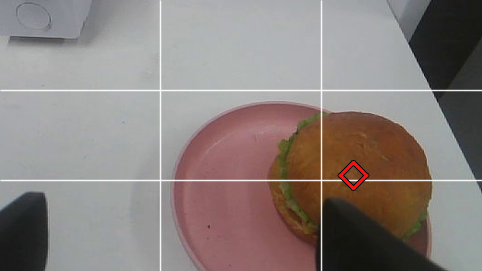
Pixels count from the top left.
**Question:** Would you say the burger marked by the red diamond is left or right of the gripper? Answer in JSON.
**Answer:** {"value": "right"}

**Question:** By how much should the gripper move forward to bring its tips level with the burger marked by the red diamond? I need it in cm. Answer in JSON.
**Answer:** {"value_cm": 17.2}

